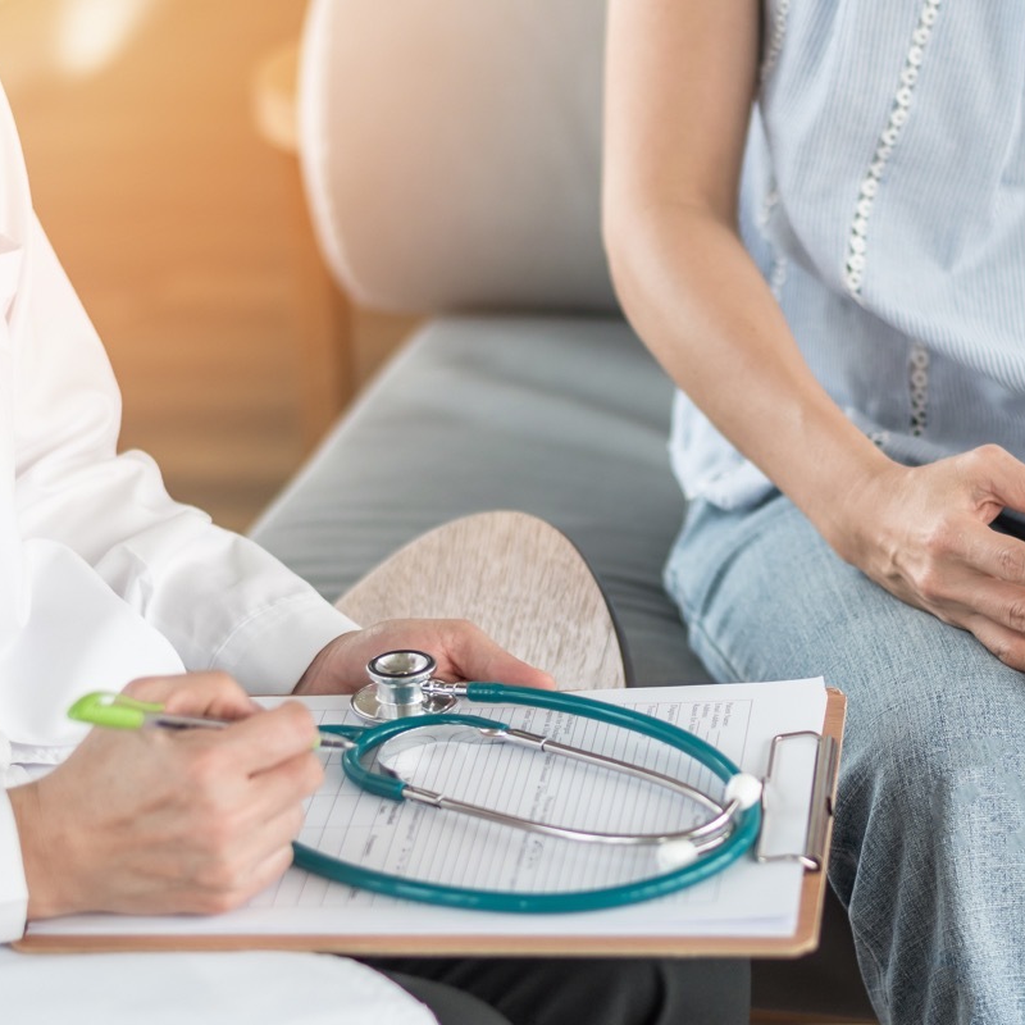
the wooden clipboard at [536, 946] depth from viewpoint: 88 centimetres
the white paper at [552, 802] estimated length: 30 centimetres
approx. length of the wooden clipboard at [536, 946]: 29 centimetres
